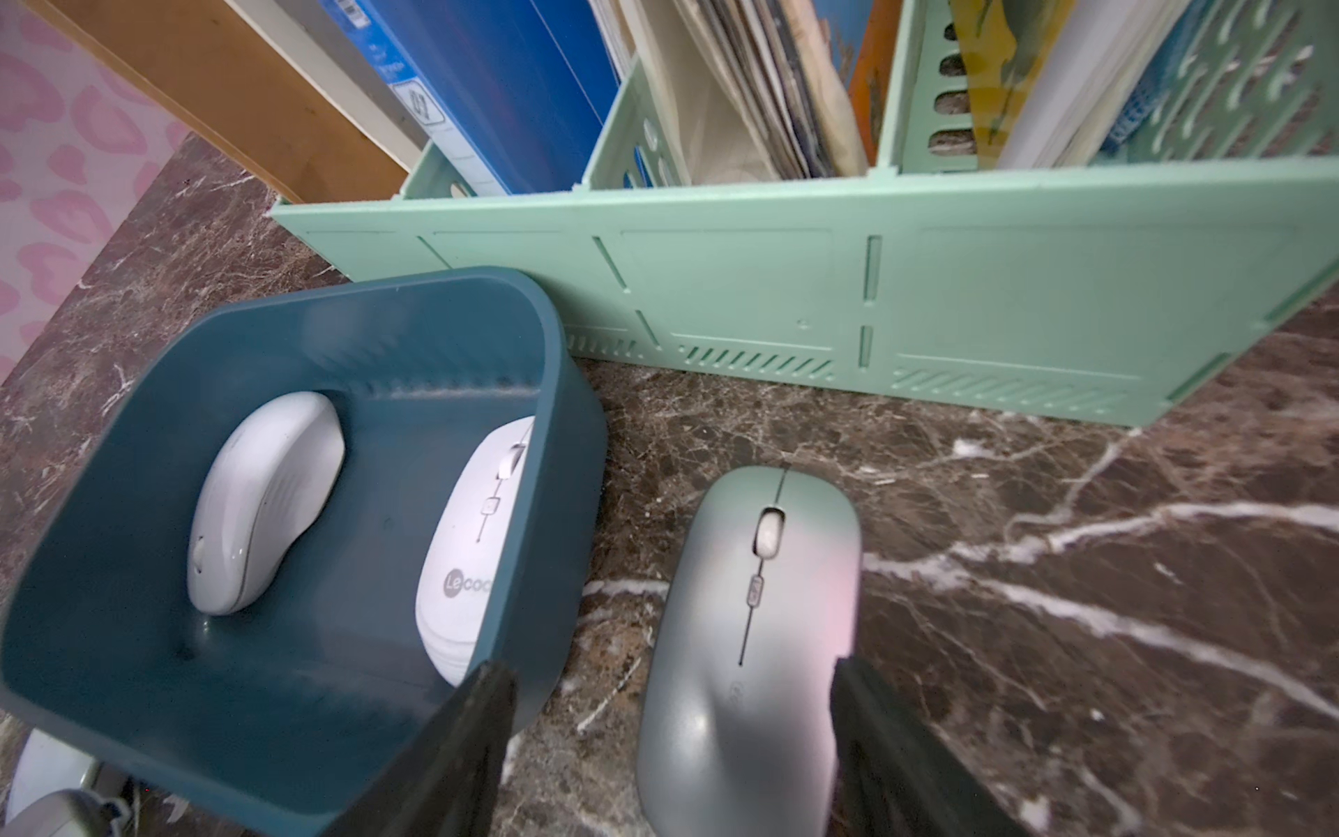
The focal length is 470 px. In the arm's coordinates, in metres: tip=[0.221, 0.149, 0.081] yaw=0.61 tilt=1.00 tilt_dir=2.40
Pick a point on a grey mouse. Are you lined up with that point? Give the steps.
Grey mouse: pixel (736, 745)
Going straight down, the gripper lands at: (720, 690)
Gap right in the image ≈ 0.003 m
Gap up in the image ≈ -0.012 m
Image right, in the arm's axes = (cos(yaw), sin(yaw)) = (cos(0.61), sin(0.61)) = (0.820, 0.573)
Image up, in the arm's axes = (-sin(yaw), cos(yaw)) = (-0.573, 0.820)
Move = gap right × image right + gap up × image up = 0.003 × (0.820, 0.573) + (-0.012) × (-0.573, 0.820) = (0.009, -0.008) m
Goal = tip + move = (0.221, 0.149) + (0.009, -0.008) = (0.230, 0.141) m
Length of the move = √(0.009² + (-0.008)²) = 0.012 m
Lined up (within 0.02 m)? 0.012 < 0.02, so yes
